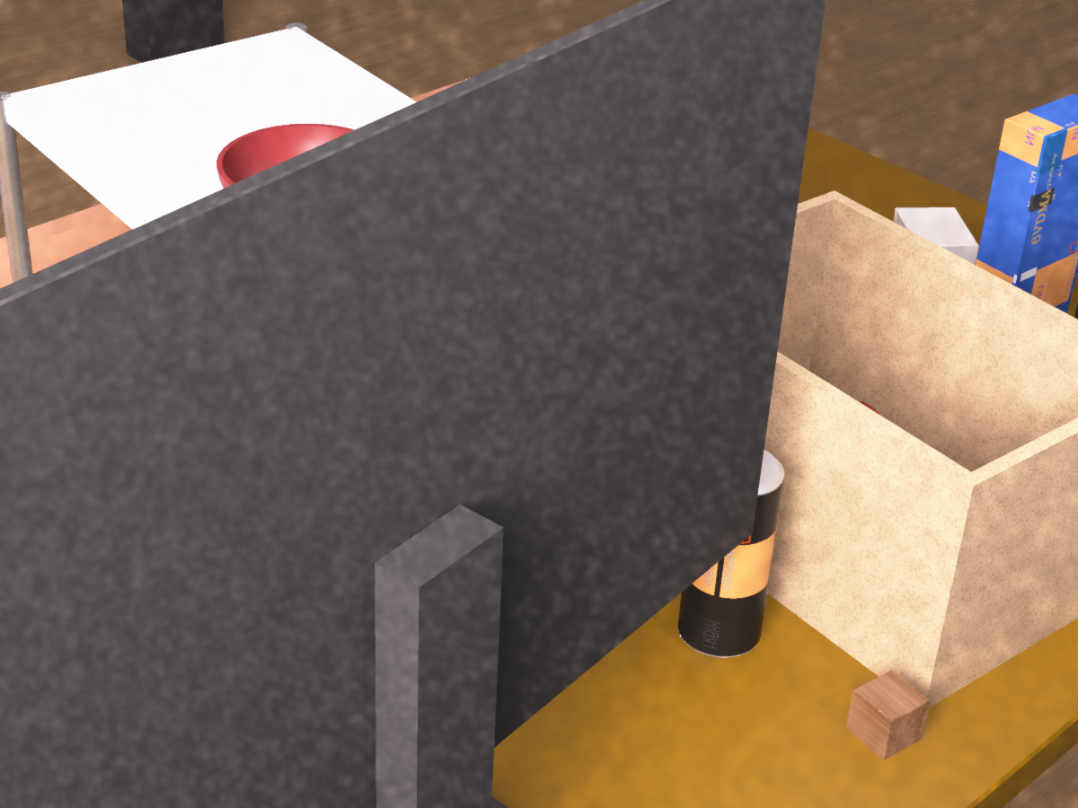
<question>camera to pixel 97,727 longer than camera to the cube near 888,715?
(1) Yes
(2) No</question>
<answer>(2)</answer>
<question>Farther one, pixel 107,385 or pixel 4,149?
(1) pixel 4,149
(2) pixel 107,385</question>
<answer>(1)</answer>
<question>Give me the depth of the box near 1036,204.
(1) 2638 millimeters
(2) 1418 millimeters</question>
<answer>(2)</answer>
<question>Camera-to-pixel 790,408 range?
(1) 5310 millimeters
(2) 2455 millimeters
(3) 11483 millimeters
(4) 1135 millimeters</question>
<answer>(4)</answer>
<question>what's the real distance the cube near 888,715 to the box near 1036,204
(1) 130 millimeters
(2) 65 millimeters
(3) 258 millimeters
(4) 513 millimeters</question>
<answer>(4)</answer>
